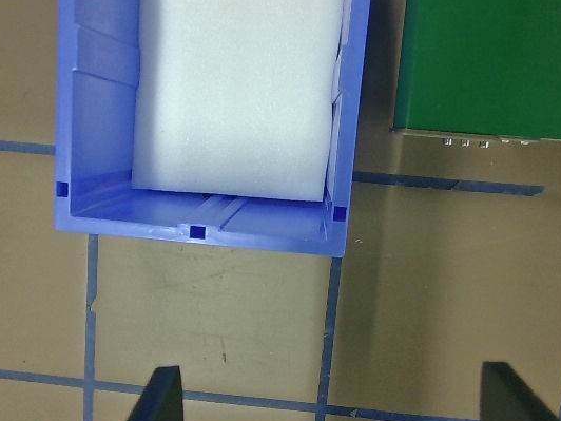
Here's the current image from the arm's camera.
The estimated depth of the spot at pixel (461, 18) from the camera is thirty-six centimetres.
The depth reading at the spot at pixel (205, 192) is forty-four centimetres.
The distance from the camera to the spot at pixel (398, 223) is forty-seven centimetres.
